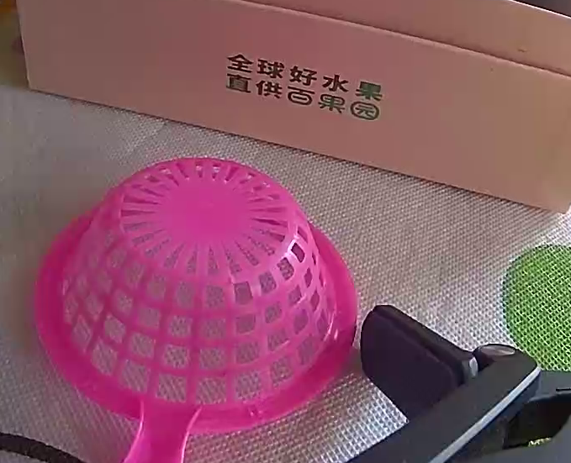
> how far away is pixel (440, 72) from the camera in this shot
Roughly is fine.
18 cm
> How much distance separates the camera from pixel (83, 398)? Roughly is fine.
13 cm
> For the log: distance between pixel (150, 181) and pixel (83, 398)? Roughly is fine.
5 cm
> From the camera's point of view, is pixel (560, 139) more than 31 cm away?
No
